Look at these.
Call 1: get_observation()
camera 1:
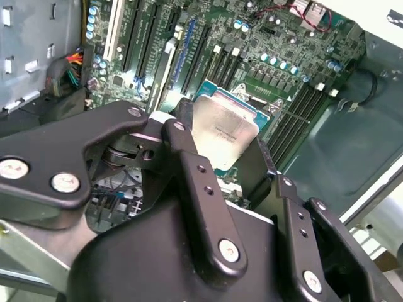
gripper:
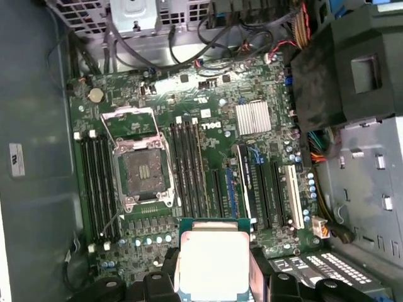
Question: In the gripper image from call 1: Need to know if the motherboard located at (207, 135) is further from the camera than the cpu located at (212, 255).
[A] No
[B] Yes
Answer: B

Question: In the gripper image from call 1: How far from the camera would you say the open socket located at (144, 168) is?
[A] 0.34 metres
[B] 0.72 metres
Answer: A

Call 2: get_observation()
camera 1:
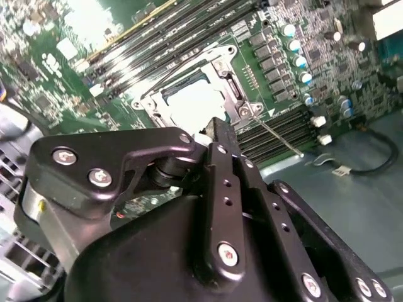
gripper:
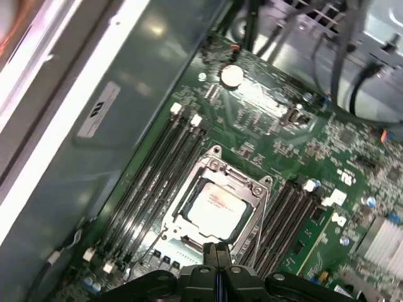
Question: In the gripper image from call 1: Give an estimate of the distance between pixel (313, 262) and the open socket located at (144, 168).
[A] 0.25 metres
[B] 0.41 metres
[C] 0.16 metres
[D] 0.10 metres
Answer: A

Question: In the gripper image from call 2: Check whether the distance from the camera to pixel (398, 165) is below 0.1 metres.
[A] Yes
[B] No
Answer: B

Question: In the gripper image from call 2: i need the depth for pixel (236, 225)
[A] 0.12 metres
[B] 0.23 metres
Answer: B

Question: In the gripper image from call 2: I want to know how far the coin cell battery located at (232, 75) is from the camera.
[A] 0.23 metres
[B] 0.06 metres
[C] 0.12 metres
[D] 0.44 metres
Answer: A

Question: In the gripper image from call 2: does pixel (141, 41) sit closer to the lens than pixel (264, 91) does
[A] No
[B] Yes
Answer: B

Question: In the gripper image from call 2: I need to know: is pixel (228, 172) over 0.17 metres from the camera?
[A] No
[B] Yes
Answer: B

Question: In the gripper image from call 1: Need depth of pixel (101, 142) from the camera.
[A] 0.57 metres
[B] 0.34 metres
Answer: B

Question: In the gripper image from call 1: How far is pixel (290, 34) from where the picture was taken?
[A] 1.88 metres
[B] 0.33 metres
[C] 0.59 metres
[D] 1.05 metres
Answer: B

